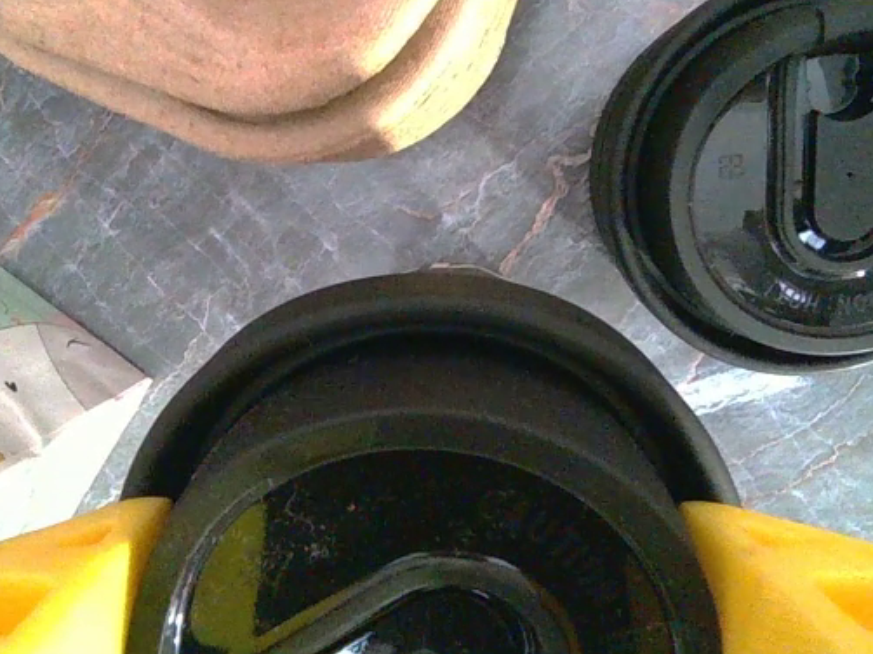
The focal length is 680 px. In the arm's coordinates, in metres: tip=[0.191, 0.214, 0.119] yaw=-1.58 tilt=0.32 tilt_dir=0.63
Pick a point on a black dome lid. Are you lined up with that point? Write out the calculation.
Black dome lid: pixel (421, 388)
Spot straight below the gripper: (430, 533)
Gap right in the picture: about 0.002 m
Gap up in the picture: about 0.026 m
Picture right, in the arm's axes = (cos(yaw), sin(yaw)) = (cos(-1.58), sin(-1.58)) = (-0.009, -1.000)
Picture up, in the arm's axes = (-sin(yaw), cos(yaw)) = (1.000, -0.009)
Move = gap right * picture right + gap up * picture up = 0.002 * (-0.009, -1.000) + 0.026 * (1.000, -0.009) = (0.026, -0.002) m
Target = tip + move = (0.191, 0.214) + (0.026, -0.002) = (0.217, 0.212) m
Length of the move = sqrt(0.026^2 + (-0.002)^2) = 0.026 m
Lined up (within 0.02 m)? 0.026 >= 0.02, so no
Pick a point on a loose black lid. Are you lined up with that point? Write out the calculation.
Loose black lid: pixel (795, 162)
Spot straight below the gripper: (430, 533)
Gap right in the picture: about 0.062 m
Gap up in the picture: about 0.049 m
Picture right, in the arm's axes = (cos(yaw), sin(yaw)) = (cos(-1.58), sin(-1.58)) = (-0.009, -1.000)
Picture up, in the arm's axes = (-sin(yaw), cos(yaw)) = (1.000, -0.009)
Move = gap right * picture right + gap up * picture up = 0.062 * (-0.009, -1.000) + 0.049 * (1.000, -0.009) = (0.048, -0.062) m
Target = tip + move = (0.191, 0.214) + (0.048, -0.062) = (0.239, 0.152) m
Length of the move = sqrt(0.048^2 + (-0.062)^2) = 0.078 m
Lined up (within 0.02 m)? 0.078 >= 0.02, so no
